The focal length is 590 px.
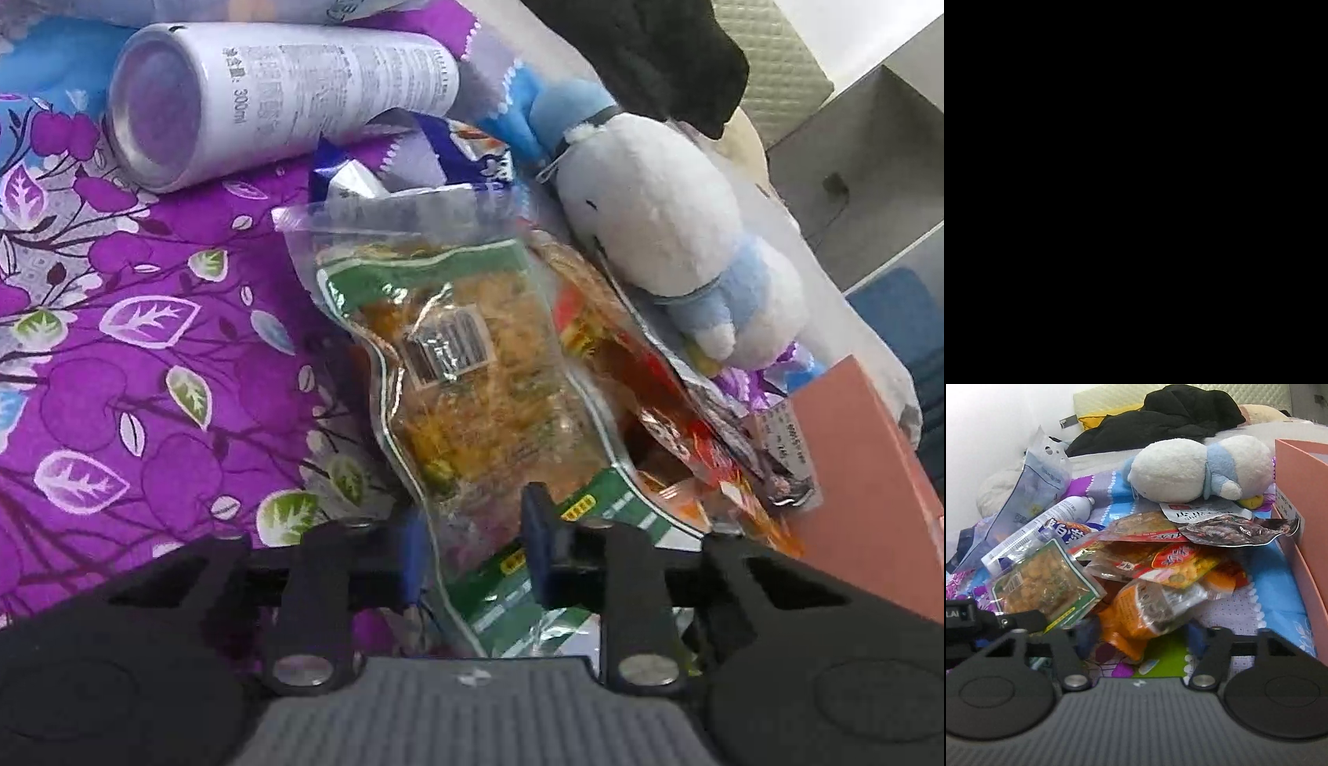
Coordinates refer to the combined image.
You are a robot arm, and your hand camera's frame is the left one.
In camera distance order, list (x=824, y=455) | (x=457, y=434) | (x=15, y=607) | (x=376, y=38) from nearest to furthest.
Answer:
(x=15, y=607) < (x=457, y=434) < (x=376, y=38) < (x=824, y=455)

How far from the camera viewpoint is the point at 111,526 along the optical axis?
0.354 ft

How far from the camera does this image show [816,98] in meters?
1.657

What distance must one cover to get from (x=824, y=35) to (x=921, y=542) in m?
2.085

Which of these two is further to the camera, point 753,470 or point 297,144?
point 753,470

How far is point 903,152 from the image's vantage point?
1712mm

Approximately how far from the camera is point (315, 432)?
165 mm

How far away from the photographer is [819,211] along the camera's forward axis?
6.484ft

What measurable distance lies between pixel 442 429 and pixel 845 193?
2.426 m

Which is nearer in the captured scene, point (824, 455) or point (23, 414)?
point (23, 414)

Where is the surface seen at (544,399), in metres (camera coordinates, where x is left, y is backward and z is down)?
(-0.023, -0.183, 0.005)

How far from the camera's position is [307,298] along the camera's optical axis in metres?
0.192

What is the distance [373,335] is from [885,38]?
94.27 inches

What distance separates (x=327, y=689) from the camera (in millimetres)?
58

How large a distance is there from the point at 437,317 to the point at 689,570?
10.2 centimetres

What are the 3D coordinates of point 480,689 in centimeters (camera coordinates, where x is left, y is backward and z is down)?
(-0.1, -5.8, 3.4)

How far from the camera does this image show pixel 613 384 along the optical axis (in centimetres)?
23.9

